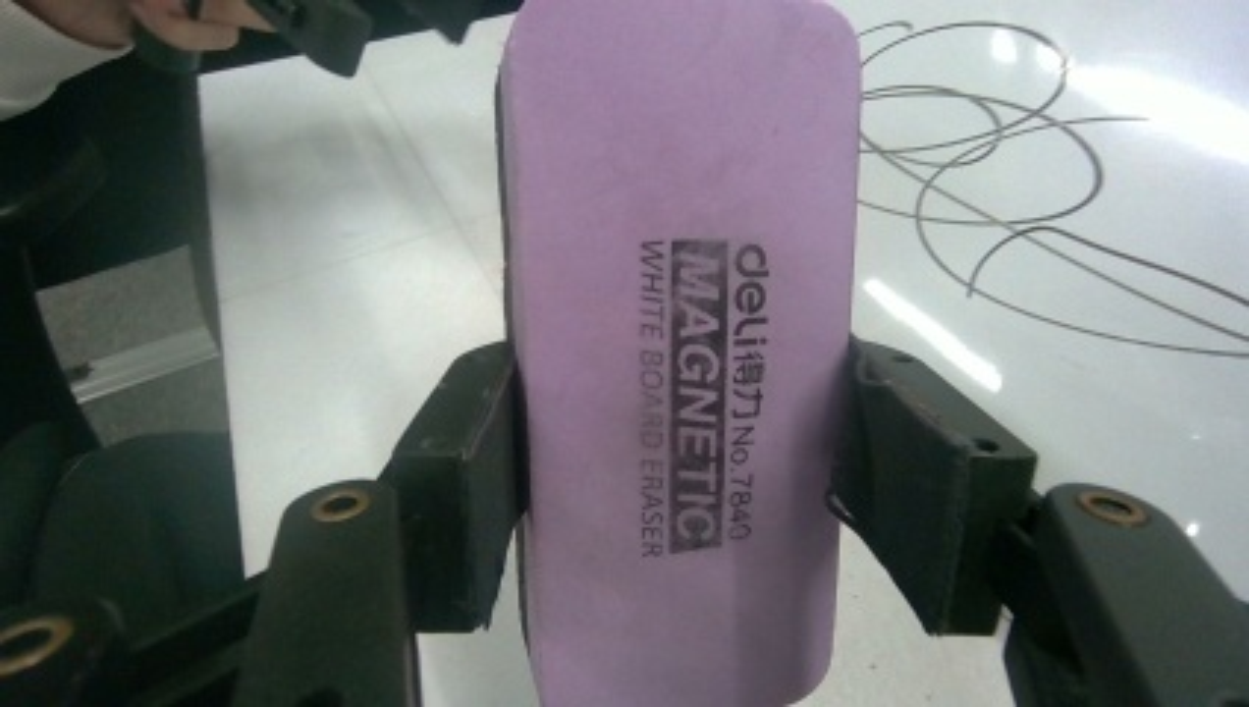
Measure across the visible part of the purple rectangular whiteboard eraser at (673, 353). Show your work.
Real size ≈ 4.5 cm
Edges: (519, 353), (843, 353)
Size in the image = 843 − 519 = 324 px
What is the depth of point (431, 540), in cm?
6.9
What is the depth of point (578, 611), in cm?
8.8
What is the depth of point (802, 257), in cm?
8.6
